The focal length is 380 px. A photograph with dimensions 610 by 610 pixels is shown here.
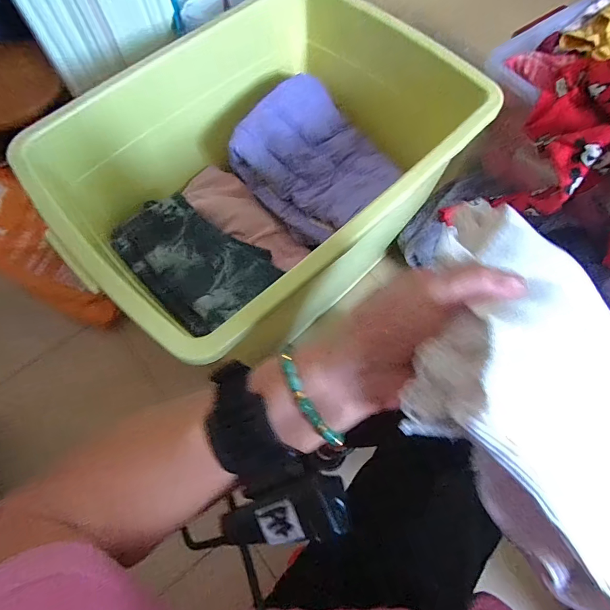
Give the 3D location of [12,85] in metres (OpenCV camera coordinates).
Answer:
(-0.559, -0.418, 0.718)

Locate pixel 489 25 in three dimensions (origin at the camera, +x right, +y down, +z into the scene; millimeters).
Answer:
(671, -1017, 1373)

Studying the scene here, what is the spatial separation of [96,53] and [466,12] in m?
1.372

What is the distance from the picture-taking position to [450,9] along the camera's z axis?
1408mm

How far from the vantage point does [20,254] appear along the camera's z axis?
61.0 cm

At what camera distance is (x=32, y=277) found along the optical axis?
635 mm

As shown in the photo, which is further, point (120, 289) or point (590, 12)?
point (590, 12)

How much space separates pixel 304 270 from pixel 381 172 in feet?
1.061

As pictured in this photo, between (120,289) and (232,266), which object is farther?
(232,266)

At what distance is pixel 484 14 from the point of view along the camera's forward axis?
4.484 feet

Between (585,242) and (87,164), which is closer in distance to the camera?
(87,164)

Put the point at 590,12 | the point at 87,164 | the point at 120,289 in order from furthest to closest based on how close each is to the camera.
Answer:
the point at 590,12 > the point at 87,164 > the point at 120,289

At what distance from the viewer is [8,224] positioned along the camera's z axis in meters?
0.597

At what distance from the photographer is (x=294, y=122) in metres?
0.675

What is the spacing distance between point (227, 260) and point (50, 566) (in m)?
0.502

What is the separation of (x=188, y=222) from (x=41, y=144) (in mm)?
224

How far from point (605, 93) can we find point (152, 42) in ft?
2.355

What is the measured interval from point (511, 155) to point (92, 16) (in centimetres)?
73.0

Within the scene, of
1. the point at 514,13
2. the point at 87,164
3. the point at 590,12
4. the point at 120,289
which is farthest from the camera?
the point at 514,13

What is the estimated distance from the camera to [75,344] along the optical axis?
4.104 ft

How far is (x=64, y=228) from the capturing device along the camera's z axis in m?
0.448

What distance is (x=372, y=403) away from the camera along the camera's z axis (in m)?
0.210

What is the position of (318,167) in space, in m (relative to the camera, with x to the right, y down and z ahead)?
(0.024, -0.252, 0.692)
